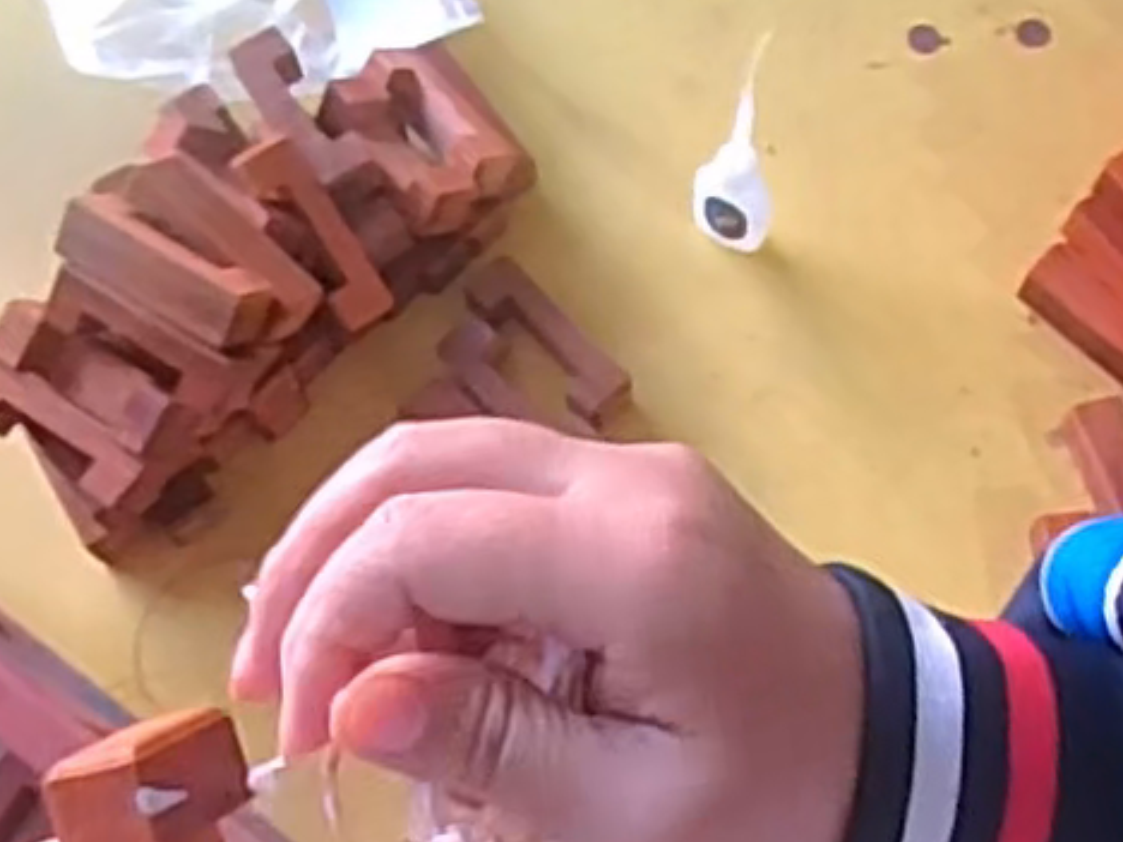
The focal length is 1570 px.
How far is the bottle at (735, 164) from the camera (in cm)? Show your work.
Edges: (759, 38), (760, 249)
Physical span ≈ 8.2 cm
Apparent span = √((760 - 759)² + (249 - 38)²) = 211 px
Depth = focal length × physical span / apparent span = 1570 × 8.2 / 211 = 61.0 cm
